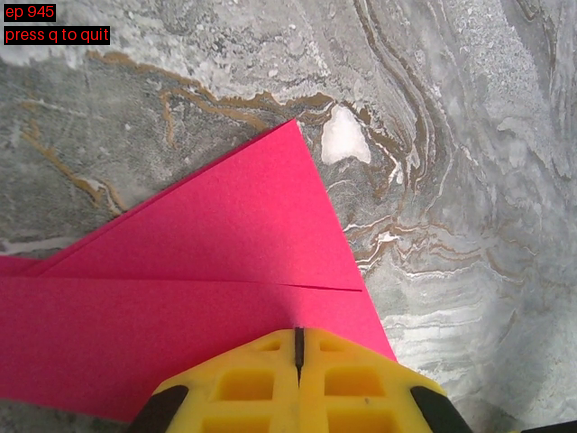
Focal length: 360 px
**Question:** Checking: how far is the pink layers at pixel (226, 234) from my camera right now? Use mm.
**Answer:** 76

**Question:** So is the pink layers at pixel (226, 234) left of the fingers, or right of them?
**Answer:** left

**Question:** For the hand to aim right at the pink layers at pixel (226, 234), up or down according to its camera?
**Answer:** up

